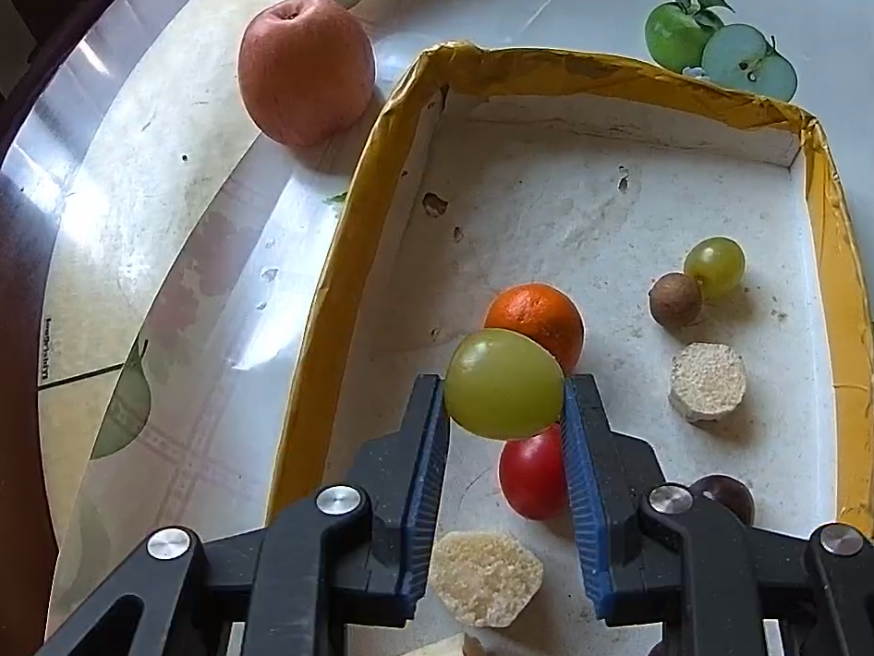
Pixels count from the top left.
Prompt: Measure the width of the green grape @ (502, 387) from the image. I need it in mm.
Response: 24 mm

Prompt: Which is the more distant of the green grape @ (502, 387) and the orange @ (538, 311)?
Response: The orange

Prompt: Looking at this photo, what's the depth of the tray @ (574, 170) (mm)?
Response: 257 mm

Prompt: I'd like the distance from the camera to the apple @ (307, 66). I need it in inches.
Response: 9.2 in

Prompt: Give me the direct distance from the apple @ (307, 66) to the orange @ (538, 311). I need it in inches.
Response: 5.9 in

